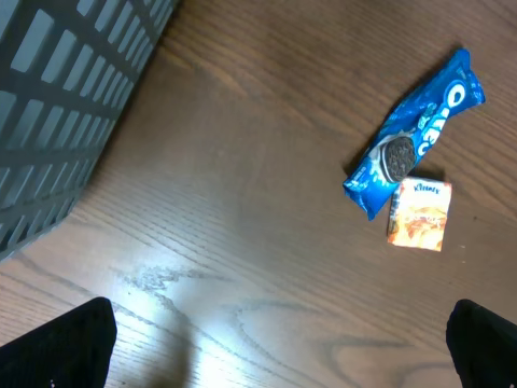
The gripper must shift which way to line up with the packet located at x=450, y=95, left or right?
Right
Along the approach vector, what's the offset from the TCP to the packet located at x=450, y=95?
0.276 m
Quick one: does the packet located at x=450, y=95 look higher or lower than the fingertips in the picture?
Higher
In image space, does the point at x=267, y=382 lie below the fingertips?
Yes
